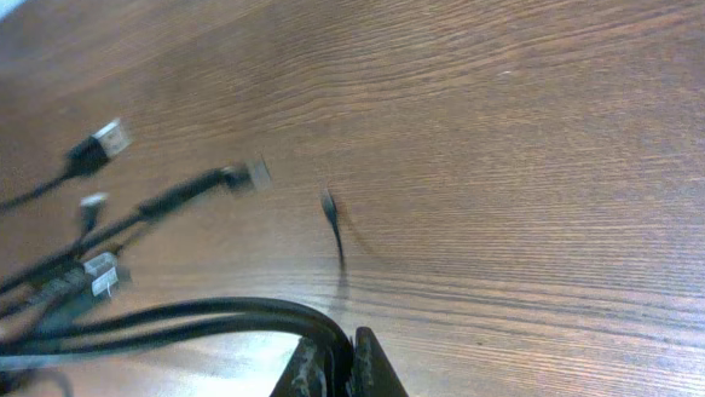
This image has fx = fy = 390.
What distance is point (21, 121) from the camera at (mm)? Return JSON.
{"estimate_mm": 606}
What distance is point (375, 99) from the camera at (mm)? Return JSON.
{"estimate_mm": 297}
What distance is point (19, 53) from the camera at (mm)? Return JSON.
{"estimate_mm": 580}
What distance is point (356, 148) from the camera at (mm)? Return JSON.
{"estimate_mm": 311}
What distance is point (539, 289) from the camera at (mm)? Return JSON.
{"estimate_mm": 256}
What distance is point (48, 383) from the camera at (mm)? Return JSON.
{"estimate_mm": 682}
